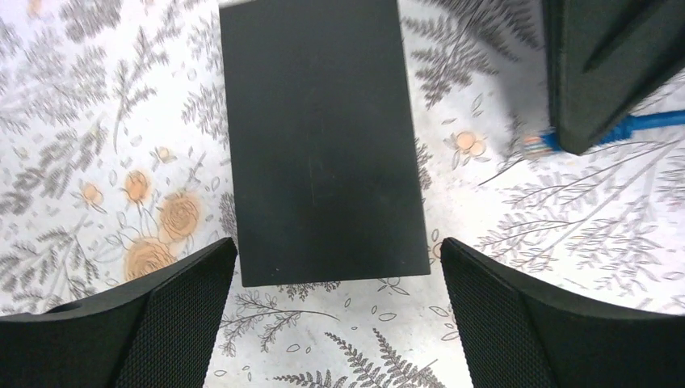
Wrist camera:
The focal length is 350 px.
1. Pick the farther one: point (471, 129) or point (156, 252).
point (156, 252)
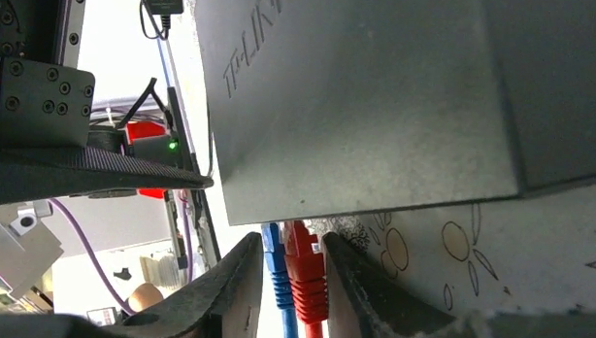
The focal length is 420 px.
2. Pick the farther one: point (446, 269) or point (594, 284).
point (446, 269)
